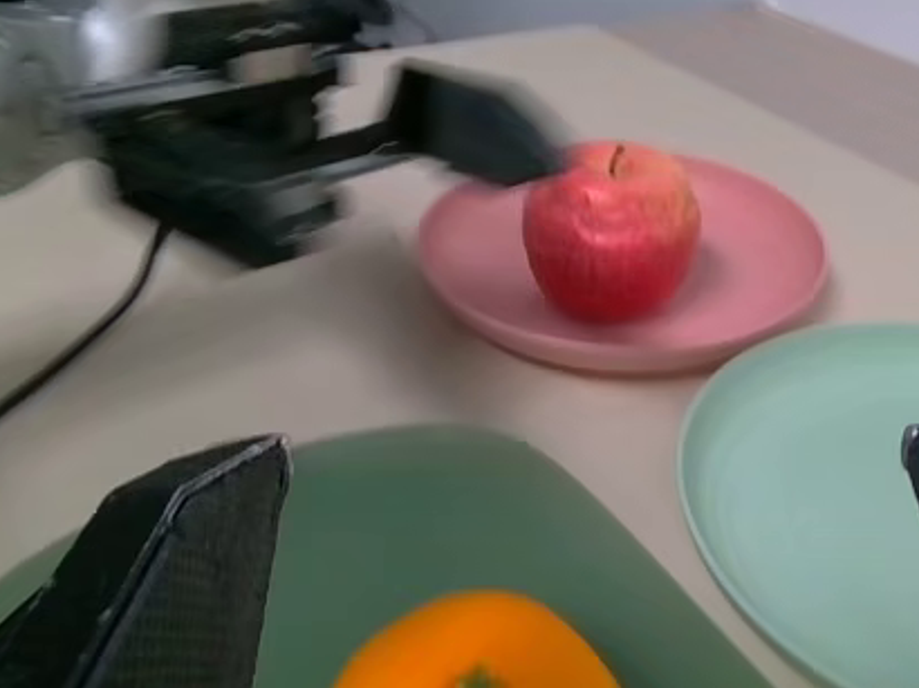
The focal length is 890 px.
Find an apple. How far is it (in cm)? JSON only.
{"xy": [613, 225], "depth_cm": 37.7}
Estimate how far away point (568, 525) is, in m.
0.302
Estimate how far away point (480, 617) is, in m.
0.205
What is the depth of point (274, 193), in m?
0.229
